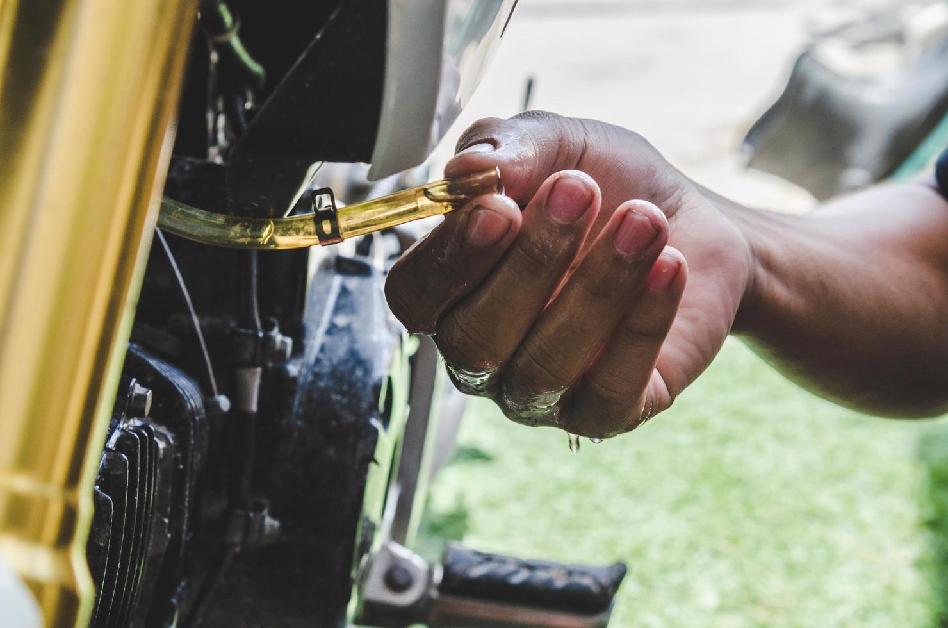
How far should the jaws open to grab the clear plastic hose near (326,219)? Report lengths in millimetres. roughly 10 mm
